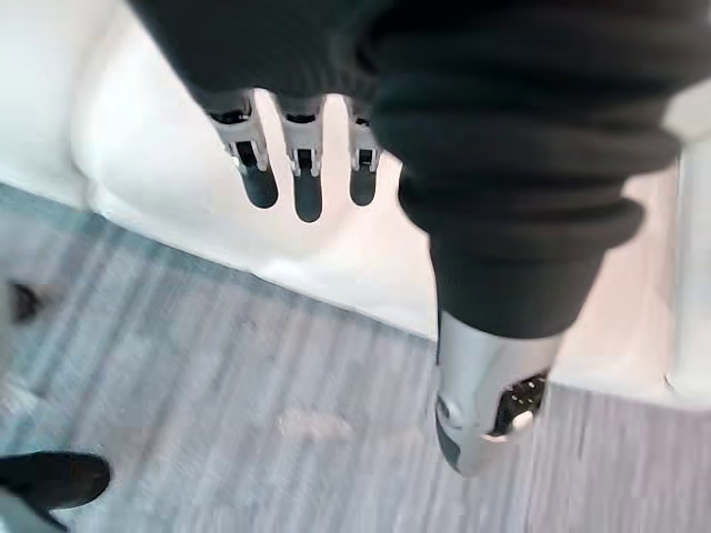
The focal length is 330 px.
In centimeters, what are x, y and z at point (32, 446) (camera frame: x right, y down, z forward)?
(-43.6, 22.7, 43.8)

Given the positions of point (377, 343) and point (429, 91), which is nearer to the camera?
point (429, 91)

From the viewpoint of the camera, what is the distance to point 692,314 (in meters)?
0.725

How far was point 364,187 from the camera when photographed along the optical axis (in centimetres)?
16.6

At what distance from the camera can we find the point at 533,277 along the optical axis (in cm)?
5.9

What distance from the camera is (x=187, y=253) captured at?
541 mm

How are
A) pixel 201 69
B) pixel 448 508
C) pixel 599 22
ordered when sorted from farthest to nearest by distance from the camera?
pixel 448 508 → pixel 201 69 → pixel 599 22

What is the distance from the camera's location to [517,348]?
6.9 centimetres

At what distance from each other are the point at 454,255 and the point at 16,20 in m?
0.265

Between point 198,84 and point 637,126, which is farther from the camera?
point 198,84

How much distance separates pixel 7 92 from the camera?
0.192 m

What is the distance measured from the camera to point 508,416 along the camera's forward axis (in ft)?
0.273

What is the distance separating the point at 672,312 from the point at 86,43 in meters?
0.969

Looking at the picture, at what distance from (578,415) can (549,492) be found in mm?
285

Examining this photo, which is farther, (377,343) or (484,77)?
(377,343)

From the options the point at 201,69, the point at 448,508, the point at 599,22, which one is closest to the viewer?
the point at 599,22

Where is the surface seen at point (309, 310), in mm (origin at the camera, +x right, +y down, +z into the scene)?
(-105, 67, 640)

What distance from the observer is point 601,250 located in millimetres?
60

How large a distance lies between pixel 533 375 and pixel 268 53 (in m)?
0.084

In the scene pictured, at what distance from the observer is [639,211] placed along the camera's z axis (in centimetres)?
6.2

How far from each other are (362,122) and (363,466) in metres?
0.738

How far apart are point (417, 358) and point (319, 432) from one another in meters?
0.273

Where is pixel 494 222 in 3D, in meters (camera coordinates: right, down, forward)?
(0.022, -0.009, 0.057)
